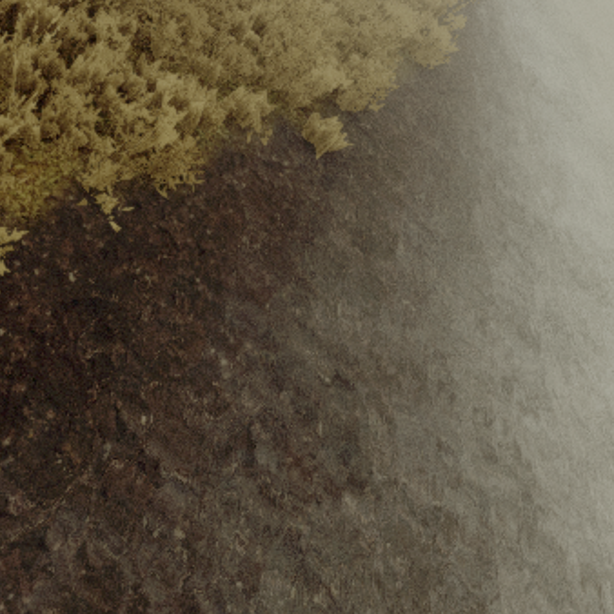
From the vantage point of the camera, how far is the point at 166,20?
5256 millimetres

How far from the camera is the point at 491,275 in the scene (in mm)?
8182

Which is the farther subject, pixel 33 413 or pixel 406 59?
pixel 406 59

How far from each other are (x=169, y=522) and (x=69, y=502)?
71 cm

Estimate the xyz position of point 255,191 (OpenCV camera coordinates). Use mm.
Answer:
(-537, -1184, 5754)

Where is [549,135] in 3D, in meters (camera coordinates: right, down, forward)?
(4.77, -3.52, 11.97)

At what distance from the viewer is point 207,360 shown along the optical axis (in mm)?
4719

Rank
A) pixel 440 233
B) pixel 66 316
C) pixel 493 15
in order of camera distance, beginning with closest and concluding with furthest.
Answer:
pixel 66 316 → pixel 440 233 → pixel 493 15

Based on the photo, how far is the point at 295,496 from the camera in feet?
15.9

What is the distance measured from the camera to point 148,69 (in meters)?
4.98

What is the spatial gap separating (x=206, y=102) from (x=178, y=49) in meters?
0.65

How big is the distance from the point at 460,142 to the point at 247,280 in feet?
17.8

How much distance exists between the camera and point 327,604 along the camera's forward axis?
4.74 m

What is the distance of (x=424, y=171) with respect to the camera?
8111 mm

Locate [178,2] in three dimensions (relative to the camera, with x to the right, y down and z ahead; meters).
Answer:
(-1.26, -3.02, 5.23)

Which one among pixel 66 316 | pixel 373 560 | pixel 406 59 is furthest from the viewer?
pixel 406 59

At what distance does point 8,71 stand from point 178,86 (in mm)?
1522

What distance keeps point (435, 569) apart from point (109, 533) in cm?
297

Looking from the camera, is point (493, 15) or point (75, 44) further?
point (493, 15)

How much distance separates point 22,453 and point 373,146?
18.4 ft

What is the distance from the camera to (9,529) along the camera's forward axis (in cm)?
343

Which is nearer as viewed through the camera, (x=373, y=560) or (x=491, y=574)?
(x=373, y=560)

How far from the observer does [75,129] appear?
4.30 meters
